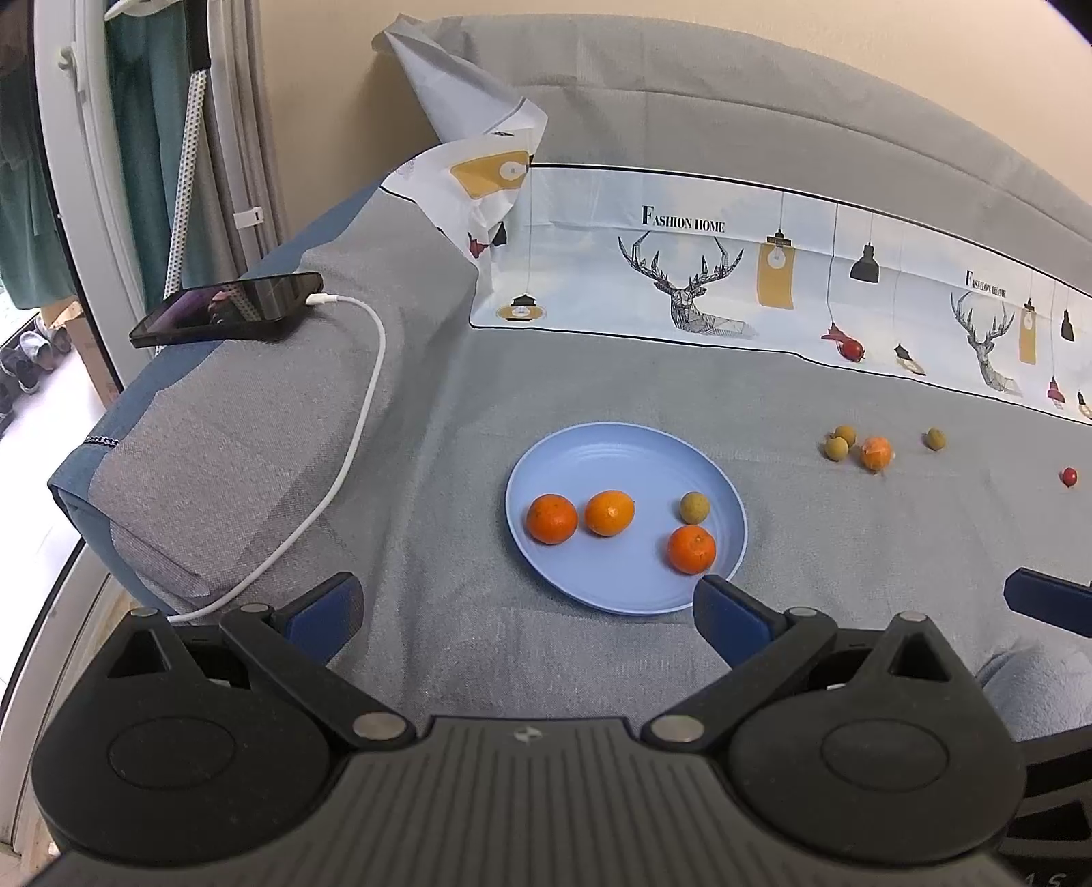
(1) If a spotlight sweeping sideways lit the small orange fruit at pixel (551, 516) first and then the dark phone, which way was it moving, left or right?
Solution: Left.
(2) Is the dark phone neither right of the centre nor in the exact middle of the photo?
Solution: Yes.
